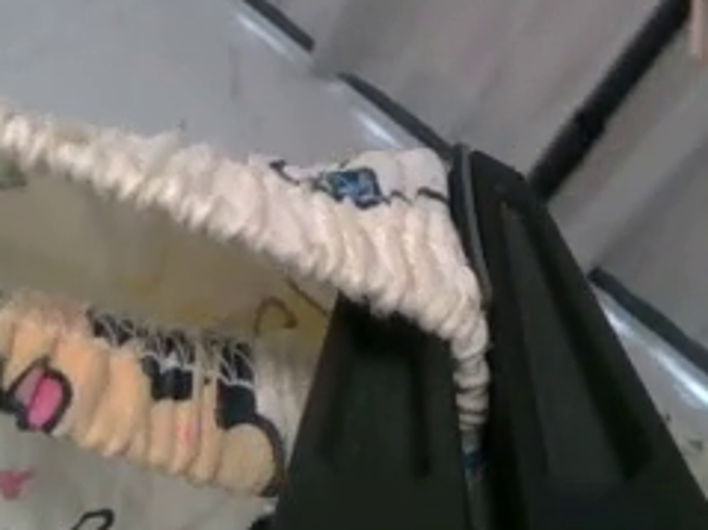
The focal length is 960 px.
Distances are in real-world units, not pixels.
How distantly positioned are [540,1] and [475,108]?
224mm

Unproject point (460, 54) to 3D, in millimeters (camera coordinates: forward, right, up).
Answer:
(1616, 182, 359)

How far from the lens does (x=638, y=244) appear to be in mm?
1573

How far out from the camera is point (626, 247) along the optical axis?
157.6cm

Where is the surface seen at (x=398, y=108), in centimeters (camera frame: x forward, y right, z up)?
(170.9, 8.1, 28.2)

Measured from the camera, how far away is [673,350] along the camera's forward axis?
5.374ft

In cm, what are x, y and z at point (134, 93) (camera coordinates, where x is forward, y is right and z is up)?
(152.6, -34.9, 27.6)

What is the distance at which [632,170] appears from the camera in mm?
1439

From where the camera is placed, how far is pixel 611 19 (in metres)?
1.446

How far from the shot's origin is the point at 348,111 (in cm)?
169.5

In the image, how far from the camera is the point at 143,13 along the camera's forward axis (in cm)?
164.0

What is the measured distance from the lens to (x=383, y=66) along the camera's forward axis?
66.43 inches

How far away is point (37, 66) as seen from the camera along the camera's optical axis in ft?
4.862
